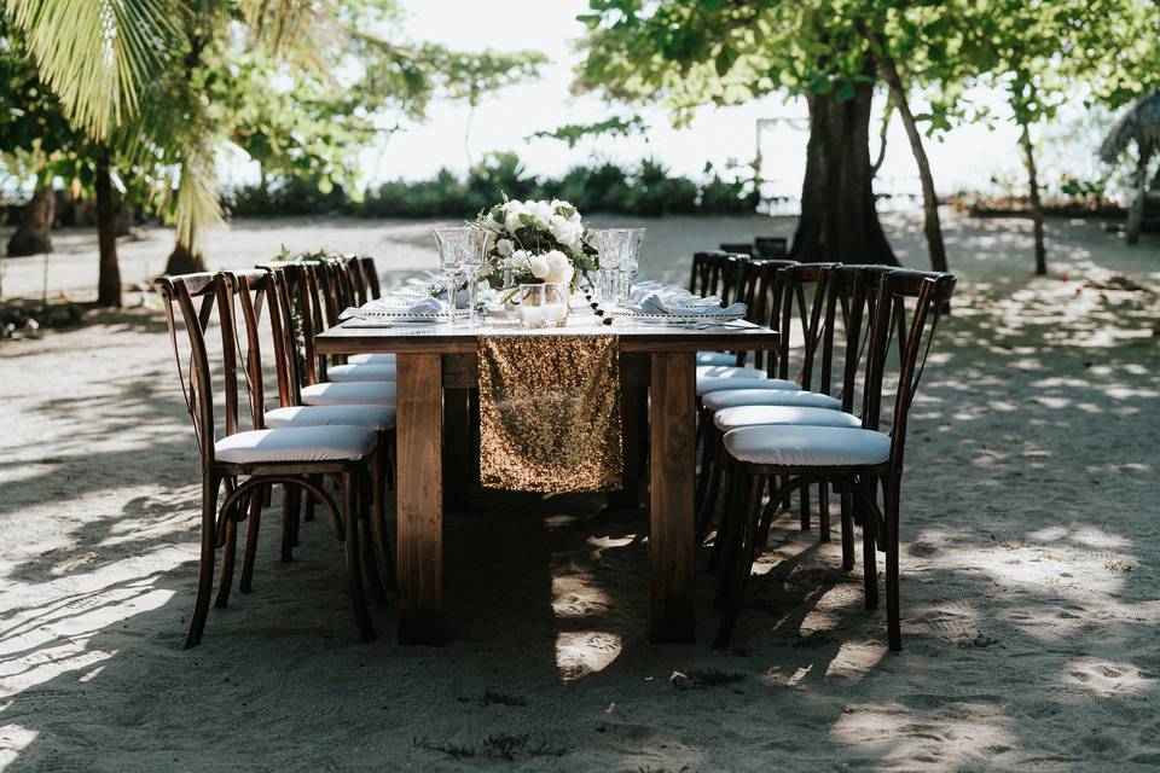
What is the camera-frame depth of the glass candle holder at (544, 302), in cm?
344.7
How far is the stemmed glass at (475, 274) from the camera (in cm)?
376.6
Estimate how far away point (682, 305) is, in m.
3.855
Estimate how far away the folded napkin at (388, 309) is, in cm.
390.0
